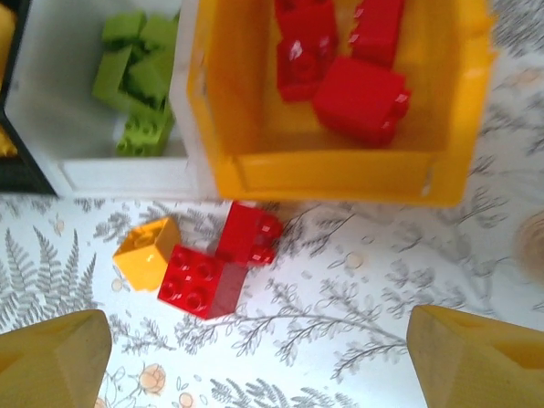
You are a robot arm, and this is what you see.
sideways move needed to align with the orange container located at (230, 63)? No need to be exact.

13 millimeters left

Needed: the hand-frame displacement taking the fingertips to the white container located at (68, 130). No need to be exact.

123 millimeters left, 8 millimeters up, 159 millimeters forward

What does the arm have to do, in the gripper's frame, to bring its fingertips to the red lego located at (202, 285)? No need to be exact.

28 millimeters left, 52 millimeters down, 77 millimeters forward

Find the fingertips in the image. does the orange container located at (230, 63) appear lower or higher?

higher

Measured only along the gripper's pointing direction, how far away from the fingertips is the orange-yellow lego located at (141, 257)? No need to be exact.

106 millimeters

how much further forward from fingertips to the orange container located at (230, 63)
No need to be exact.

126 millimeters

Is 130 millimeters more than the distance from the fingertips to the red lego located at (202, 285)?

yep

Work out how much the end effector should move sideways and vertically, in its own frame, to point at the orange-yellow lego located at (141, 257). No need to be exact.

68 millimeters left, 55 millimeters down

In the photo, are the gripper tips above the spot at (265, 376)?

yep

